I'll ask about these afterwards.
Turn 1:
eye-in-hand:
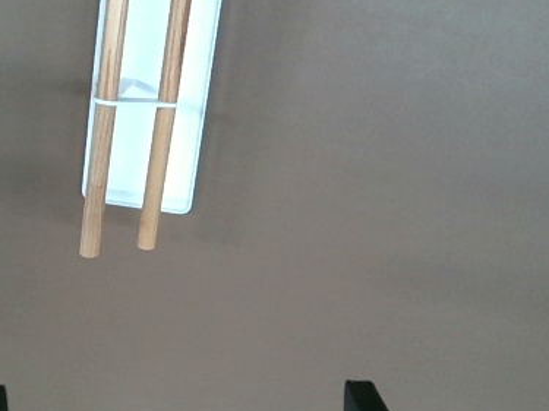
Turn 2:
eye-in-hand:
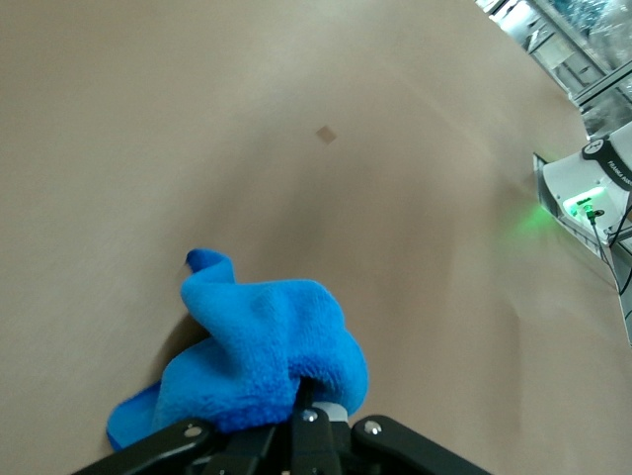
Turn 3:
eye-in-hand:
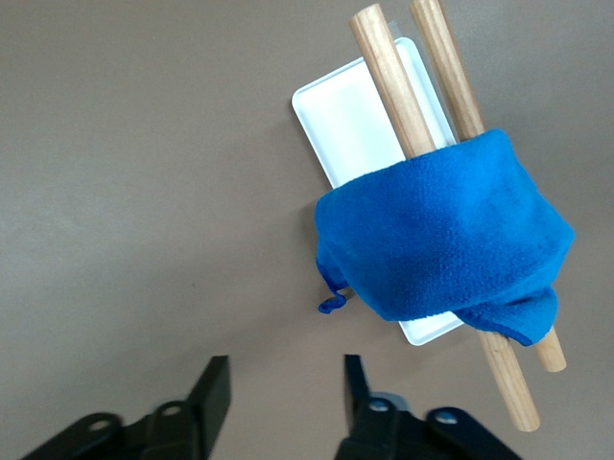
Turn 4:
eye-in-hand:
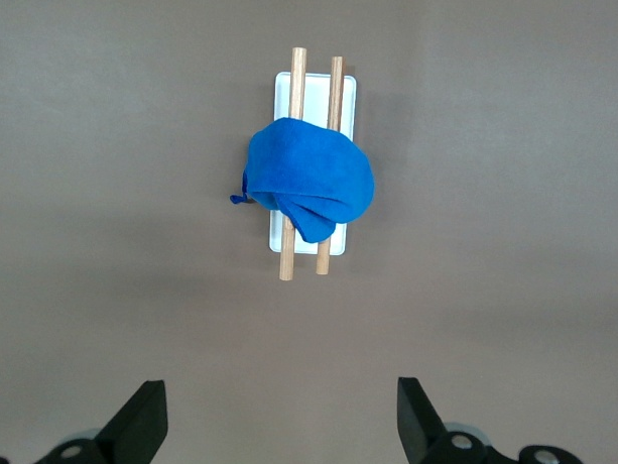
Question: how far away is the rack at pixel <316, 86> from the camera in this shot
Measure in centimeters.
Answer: 51.1 centimeters

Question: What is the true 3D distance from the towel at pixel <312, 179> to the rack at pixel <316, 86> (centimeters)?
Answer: 17.7 centimeters

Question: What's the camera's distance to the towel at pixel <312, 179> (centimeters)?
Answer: 39.8 centimeters

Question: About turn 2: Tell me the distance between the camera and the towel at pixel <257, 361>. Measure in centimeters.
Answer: 12.7 centimeters

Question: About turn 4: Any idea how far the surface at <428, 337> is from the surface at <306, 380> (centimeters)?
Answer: 19.5 centimeters

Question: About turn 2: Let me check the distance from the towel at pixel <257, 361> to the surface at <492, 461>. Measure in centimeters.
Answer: 44.6 centimeters

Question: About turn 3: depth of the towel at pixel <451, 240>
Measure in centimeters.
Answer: 17.0 centimeters

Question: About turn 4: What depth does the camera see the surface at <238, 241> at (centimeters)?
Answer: 55.4 centimeters

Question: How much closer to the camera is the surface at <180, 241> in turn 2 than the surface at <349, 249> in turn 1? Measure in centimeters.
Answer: 21.3 centimeters

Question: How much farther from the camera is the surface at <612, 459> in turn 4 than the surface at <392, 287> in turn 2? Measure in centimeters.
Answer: 12.1 centimeters

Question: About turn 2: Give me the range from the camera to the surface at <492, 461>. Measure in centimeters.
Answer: 44.6 centimeters

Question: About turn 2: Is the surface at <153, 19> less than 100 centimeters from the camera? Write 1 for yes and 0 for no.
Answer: 1

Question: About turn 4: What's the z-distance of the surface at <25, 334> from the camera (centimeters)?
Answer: 57.9 centimeters

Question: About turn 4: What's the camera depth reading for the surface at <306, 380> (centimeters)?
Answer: 59.0 centimeters

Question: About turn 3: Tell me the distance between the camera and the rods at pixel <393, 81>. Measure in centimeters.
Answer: 16.6 centimeters

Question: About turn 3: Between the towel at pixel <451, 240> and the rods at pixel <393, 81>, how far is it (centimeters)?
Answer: 7.6 centimeters

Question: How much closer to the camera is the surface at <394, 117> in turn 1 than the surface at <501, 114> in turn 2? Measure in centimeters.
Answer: 40.9 centimeters

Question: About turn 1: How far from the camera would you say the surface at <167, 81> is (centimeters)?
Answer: 40.8 centimeters

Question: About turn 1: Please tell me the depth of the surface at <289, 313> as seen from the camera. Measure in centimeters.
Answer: 59.7 centimeters

